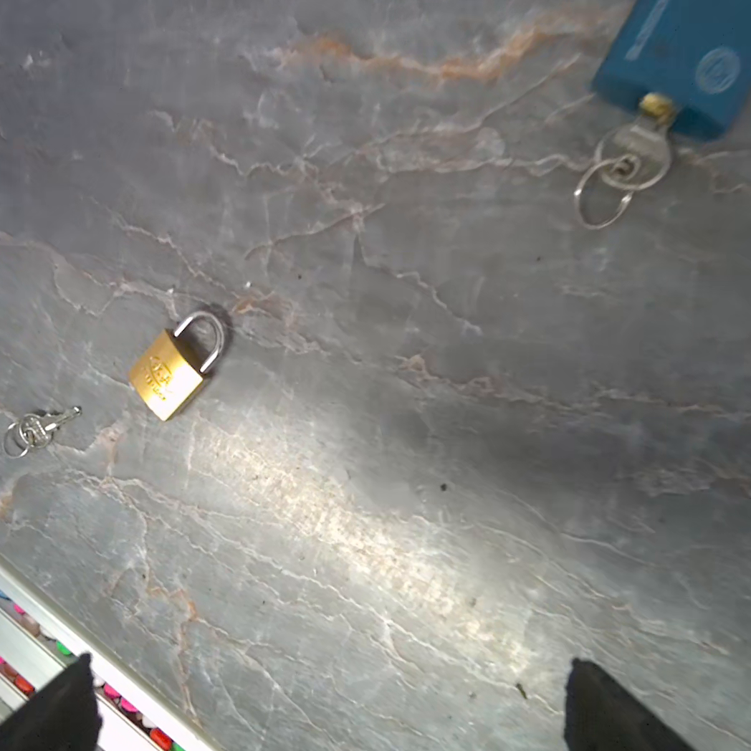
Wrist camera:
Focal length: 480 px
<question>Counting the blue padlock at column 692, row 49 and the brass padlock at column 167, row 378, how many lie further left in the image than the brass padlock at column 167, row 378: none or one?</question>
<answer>none</answer>
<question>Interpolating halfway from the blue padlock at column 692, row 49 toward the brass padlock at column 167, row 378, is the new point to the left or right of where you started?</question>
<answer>left</answer>
